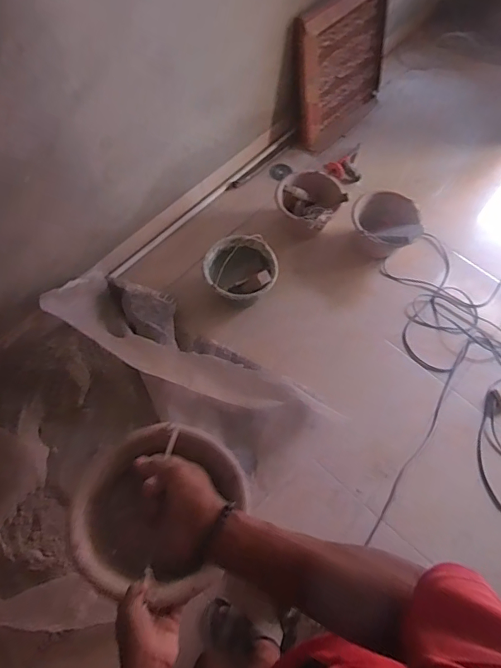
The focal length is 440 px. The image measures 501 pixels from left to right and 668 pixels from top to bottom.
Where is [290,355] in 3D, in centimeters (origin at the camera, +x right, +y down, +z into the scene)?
(13.8, 7.4, 153.7)

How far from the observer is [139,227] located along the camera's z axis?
1605 mm

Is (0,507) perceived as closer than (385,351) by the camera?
Yes

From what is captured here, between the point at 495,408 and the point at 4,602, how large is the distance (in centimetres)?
150.7

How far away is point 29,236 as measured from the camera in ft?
4.16

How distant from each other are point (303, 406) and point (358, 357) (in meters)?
0.31

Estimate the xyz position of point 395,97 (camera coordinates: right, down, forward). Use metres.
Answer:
(0.664, -1.079, 2.030)

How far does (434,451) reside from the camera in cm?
137.6

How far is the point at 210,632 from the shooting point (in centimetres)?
112.9

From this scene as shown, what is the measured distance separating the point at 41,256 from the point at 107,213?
0.25 meters

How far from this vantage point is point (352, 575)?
396mm

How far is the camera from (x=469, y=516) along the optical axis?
131.1 centimetres

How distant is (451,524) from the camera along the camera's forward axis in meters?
1.32

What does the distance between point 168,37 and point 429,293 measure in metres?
1.15

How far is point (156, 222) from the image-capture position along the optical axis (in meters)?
1.65

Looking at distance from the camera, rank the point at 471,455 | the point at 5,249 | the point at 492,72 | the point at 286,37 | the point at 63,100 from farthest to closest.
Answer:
1. the point at 492,72
2. the point at 286,37
3. the point at 471,455
4. the point at 5,249
5. the point at 63,100

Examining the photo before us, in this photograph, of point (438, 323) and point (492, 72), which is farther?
point (492, 72)

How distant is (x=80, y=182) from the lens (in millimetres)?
1272

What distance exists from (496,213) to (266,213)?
137.5 cm

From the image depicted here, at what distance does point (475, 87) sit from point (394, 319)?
127.6 centimetres

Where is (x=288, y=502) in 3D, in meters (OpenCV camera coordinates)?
(0.111, 0.489, 1.291)

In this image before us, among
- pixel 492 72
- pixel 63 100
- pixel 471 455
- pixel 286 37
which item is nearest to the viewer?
pixel 63 100
